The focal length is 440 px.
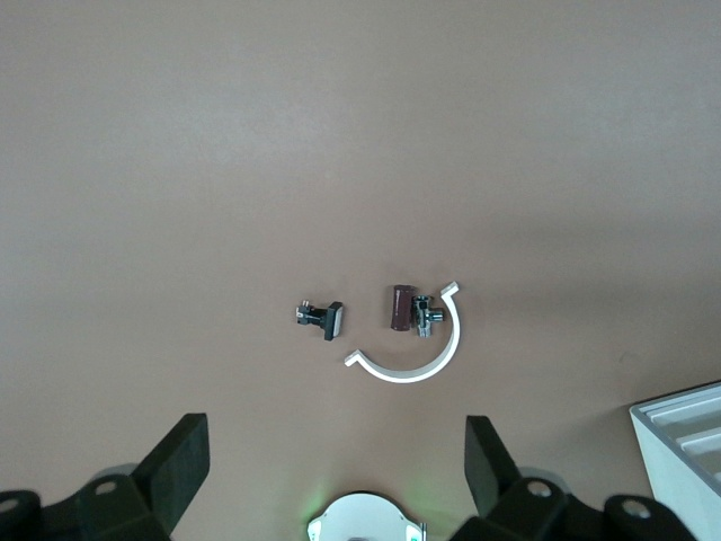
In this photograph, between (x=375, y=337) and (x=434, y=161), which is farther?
(x=375, y=337)

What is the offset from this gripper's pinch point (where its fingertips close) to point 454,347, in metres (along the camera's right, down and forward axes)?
(0.139, 0.041, 0.459)

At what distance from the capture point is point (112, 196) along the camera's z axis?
0.630 m

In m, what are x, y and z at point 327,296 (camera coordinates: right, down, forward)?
(-0.054, 0.032, 0.642)

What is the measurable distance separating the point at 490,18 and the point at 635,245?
0.354 meters

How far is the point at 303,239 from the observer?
0.624 metres

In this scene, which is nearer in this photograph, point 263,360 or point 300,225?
point 300,225

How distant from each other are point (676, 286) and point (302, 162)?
54.4cm

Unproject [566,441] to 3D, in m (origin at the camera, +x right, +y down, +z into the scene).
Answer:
(0.311, 0.256, 0.668)

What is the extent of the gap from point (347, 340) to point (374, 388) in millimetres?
87

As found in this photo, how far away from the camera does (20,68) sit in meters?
0.596

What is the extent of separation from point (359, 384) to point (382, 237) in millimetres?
231

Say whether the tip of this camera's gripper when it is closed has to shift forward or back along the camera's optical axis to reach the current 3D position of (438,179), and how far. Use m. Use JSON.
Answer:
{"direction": "forward", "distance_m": 0.426}

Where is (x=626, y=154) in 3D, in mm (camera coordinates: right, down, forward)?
(342, -157, 563)

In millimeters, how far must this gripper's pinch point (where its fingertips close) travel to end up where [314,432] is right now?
570

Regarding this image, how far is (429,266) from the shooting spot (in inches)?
24.38

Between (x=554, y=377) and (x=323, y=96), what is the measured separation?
1.696 ft

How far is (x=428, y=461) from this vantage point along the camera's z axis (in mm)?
695

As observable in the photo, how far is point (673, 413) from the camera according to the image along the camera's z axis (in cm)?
61.7

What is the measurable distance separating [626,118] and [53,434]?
3.286 ft

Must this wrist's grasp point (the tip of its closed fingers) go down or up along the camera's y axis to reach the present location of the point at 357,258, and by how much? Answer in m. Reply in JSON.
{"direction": "up", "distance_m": 0.086}

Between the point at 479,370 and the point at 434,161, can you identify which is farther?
the point at 479,370

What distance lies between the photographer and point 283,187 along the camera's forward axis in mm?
609

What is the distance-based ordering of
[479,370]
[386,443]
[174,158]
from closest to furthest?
[174,158] < [479,370] < [386,443]

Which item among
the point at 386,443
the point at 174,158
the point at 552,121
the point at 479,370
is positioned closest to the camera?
the point at 552,121

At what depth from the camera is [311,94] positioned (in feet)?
1.890

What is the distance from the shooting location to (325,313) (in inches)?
24.82
